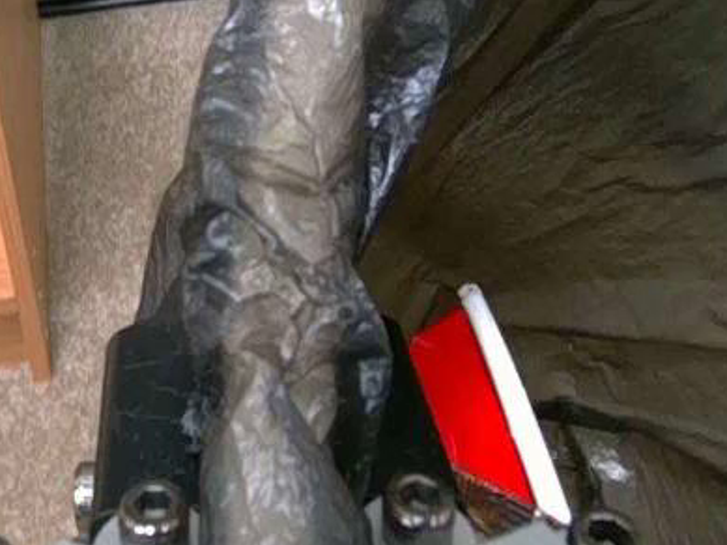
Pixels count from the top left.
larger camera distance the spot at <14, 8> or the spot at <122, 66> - The spot at <122, 66>
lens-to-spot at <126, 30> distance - 30.7 inches
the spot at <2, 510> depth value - 21.3 inches
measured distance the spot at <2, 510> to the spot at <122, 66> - 12.9 inches
